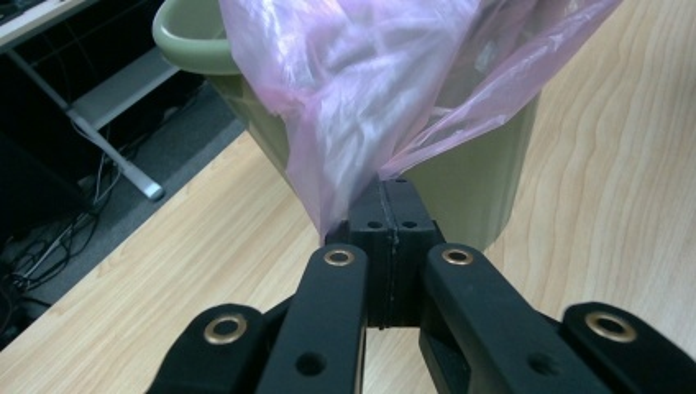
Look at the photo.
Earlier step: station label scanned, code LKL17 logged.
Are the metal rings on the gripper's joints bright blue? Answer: No, they're brass-coloured
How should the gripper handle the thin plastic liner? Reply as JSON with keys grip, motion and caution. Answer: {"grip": "pinch a gathered fold firmly", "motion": "pull slowly and steadily", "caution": "thin plastic can tear or slip"}
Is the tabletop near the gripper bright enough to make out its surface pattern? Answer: Yes, it's well lit
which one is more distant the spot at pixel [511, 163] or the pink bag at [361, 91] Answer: The spot at pixel [511, 163]
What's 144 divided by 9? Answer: 16
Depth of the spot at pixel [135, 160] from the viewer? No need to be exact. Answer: 72 in
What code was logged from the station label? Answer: LKL17
